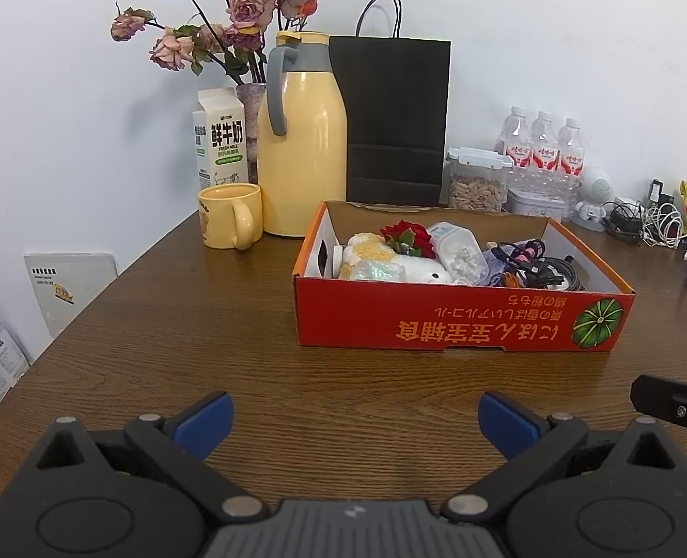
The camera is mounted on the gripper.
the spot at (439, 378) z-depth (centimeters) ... 31
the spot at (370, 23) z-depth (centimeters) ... 65
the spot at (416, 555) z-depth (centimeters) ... 5
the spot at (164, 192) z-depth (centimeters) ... 85
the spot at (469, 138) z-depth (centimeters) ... 74
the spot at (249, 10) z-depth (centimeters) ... 47
